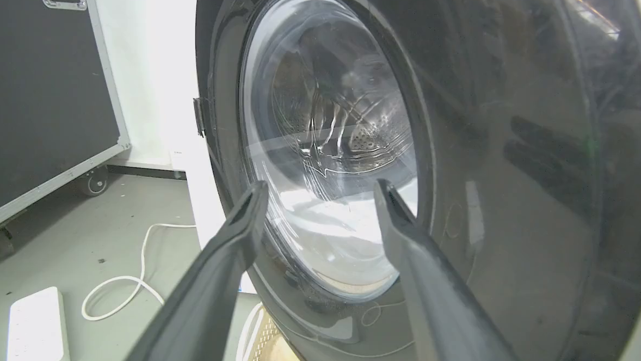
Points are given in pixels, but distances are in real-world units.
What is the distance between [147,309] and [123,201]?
0.587 meters

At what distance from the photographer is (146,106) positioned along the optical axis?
1.072 metres

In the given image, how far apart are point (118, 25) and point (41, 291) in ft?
2.914

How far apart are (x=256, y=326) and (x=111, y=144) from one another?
40.54 inches

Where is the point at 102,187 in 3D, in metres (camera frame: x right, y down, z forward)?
(-0.902, 0.030, 1.093)

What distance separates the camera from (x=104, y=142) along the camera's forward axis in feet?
3.404

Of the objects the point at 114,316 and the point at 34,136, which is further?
the point at 34,136

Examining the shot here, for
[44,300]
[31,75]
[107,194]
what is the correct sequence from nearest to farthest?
[44,300] → [31,75] → [107,194]

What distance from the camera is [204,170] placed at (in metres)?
0.495

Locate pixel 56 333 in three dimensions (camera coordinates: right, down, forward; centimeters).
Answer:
(-56.7, 32.9, 55.5)

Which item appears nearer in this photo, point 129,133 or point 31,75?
point 31,75

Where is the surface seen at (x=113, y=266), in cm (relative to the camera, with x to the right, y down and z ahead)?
(-59.3, 24.7, 76.3)

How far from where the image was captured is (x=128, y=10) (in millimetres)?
908

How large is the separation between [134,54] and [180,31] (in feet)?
2.650

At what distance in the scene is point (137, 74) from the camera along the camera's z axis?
1014mm

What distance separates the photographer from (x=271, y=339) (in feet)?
1.609

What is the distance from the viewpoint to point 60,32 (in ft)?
2.620

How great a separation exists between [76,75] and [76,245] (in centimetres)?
57.1

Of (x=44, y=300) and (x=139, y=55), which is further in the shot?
(x=139, y=55)

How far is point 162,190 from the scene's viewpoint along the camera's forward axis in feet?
3.715

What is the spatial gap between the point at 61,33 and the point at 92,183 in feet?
1.792

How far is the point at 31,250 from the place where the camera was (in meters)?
0.807

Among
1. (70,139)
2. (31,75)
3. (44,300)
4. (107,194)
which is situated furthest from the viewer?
(107,194)
